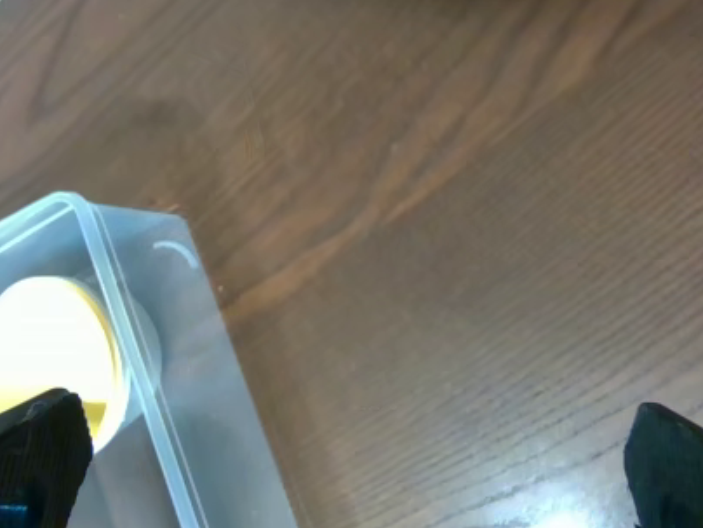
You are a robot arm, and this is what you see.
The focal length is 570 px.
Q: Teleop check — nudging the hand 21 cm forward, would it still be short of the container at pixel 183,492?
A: no
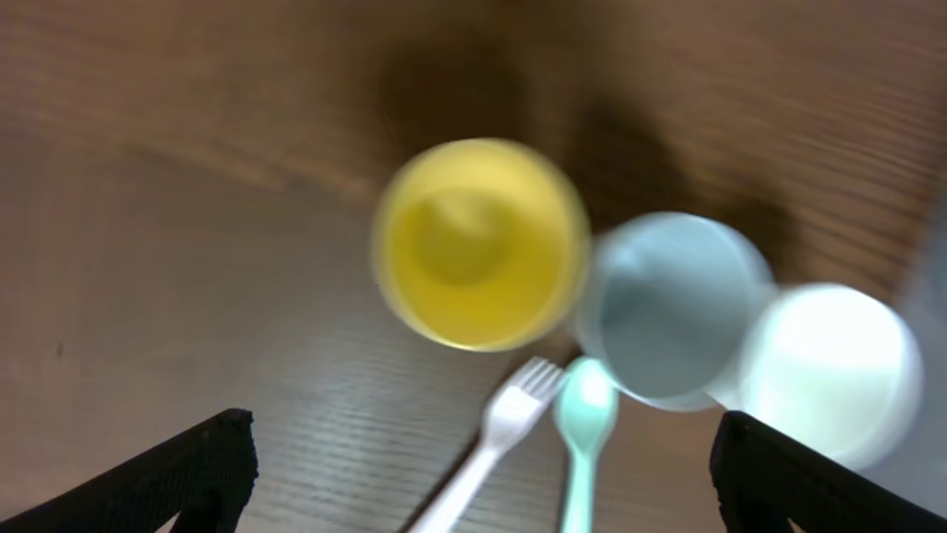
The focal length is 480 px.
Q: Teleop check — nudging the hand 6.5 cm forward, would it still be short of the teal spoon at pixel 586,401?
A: yes
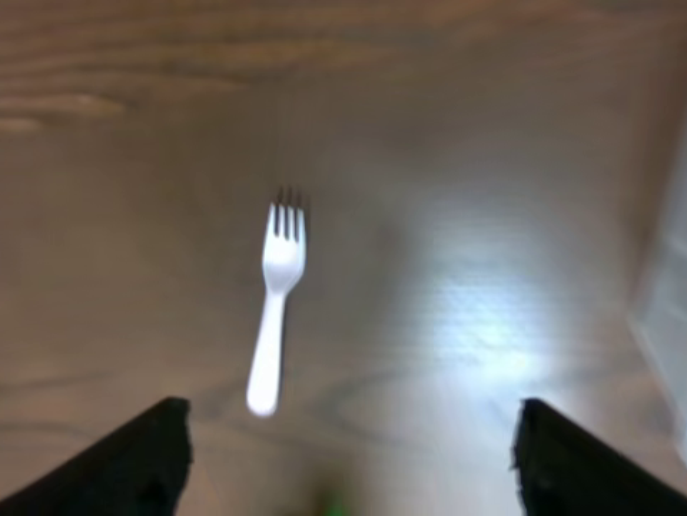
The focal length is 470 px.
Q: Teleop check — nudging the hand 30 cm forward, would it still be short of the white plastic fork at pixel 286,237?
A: no
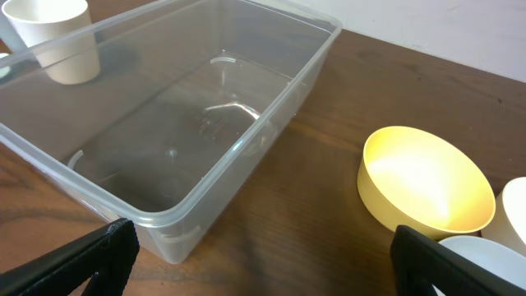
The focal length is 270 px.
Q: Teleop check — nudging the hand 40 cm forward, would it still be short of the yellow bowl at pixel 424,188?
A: no
